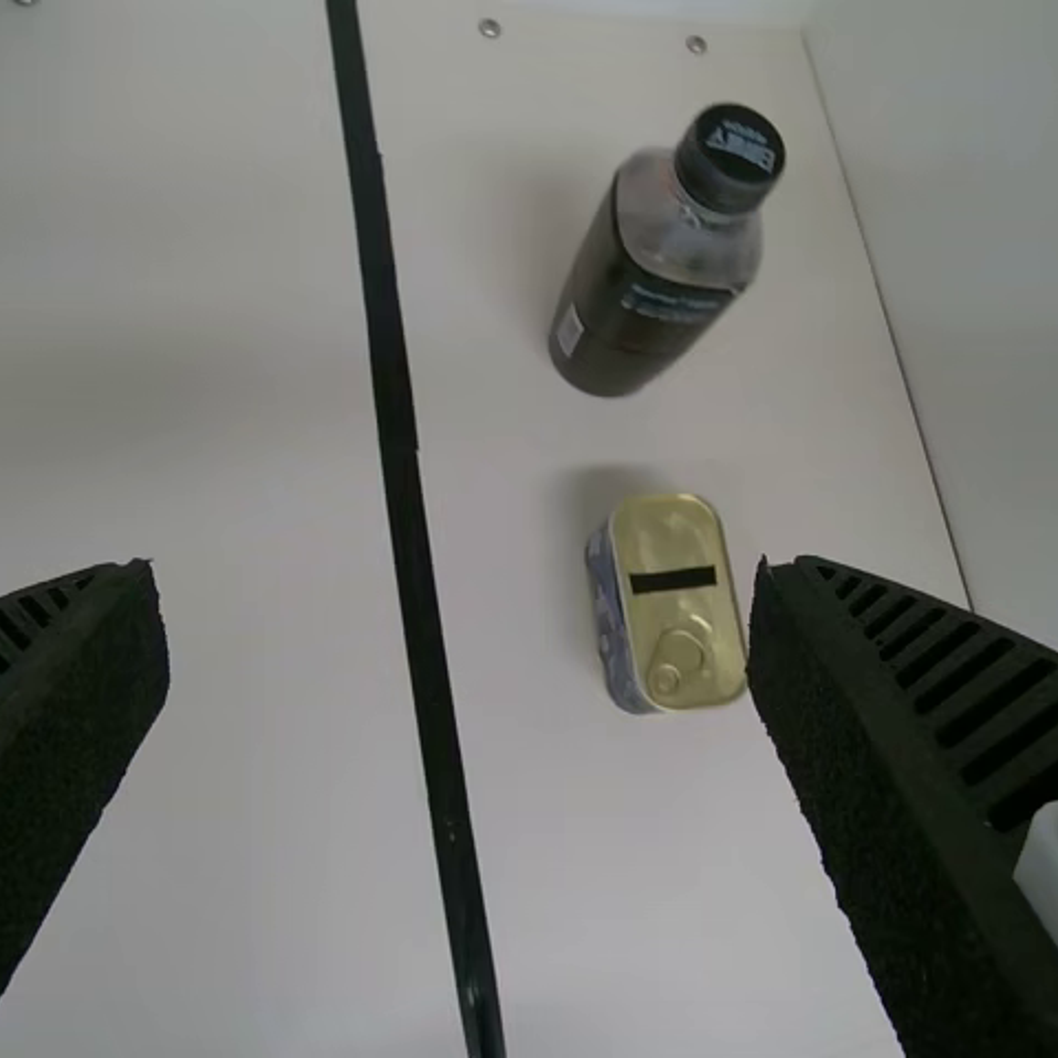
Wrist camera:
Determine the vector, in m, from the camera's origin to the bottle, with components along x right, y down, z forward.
(0.063, -0.114, 0.352)
